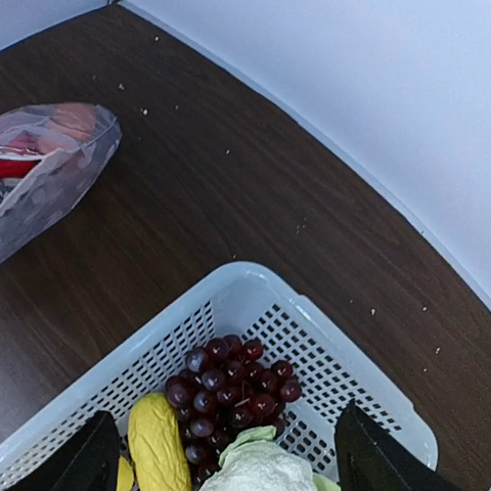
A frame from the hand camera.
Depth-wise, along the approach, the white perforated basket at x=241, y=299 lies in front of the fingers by 18 cm.
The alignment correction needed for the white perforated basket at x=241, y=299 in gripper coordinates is 1 cm right and 7 cm down.
